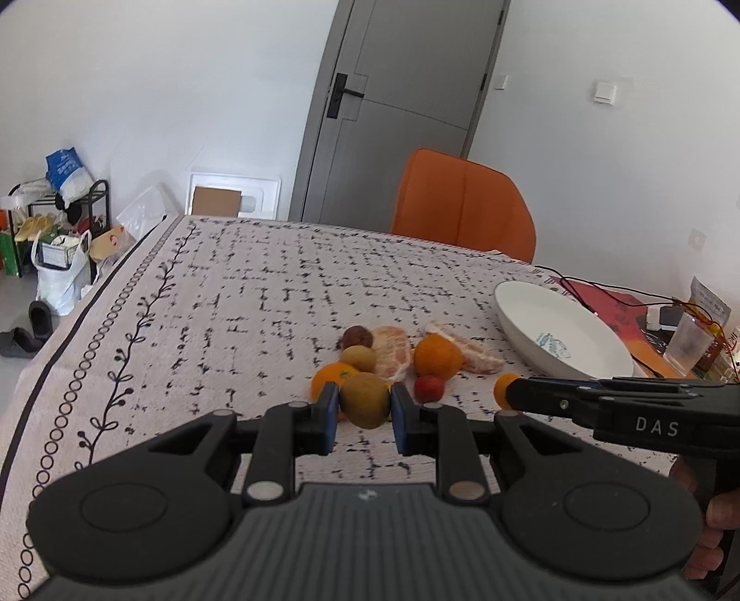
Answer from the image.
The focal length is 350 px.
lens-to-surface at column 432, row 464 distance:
21.0 centimetres
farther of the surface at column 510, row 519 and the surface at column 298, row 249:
the surface at column 298, row 249
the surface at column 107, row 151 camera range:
124.6 centimetres
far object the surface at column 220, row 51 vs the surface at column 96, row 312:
the surface at column 220, row 51
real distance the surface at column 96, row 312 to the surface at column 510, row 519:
32.9 centimetres
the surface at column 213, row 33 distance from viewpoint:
110.4 centimetres
